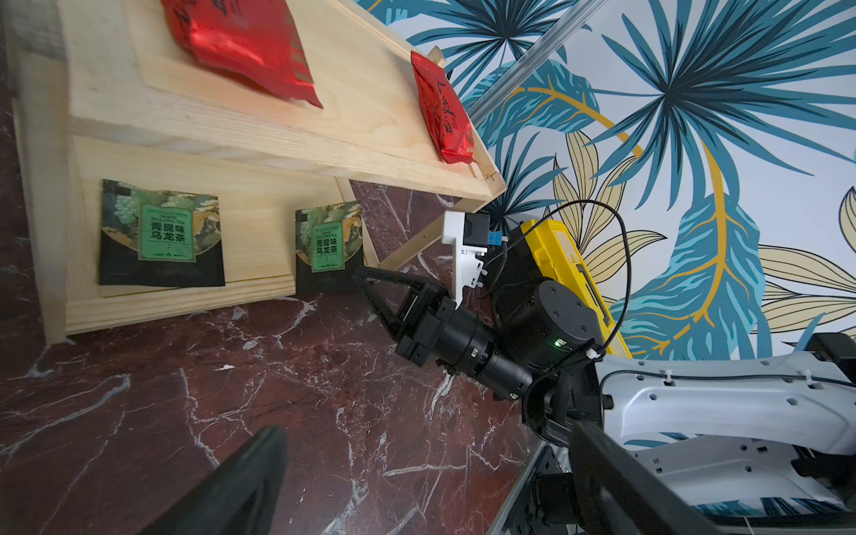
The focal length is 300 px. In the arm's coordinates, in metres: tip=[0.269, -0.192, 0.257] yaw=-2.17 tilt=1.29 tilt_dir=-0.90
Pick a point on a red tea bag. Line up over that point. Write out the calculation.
Red tea bag: pixel (447, 121)
Spot straight below the gripper: (200, 490)
Error right in the picture ≈ 0.029 m
Error up in the picture ≈ 0.244 m
Picture right, in the arm's axes = (cos(yaw), sin(yaw)) = (cos(-2.17), sin(-2.17)) = (-0.564, -0.826)
Picture up, in the arm's axes = (-sin(yaw), cos(yaw)) = (0.826, -0.564)
Move = error right × picture right + error up × picture up = 0.029 × (-0.564, -0.826) + 0.244 × (0.826, -0.564) = (0.185, -0.162) m
Target = tip + move = (0.269, -0.192) + (0.185, -0.162) = (0.454, -0.354) m
Distance to move = √(0.185² + (-0.162)²) = 0.246 m
Lined up before moving (within 0.02 m)? 0.246 ≥ 0.02, so no
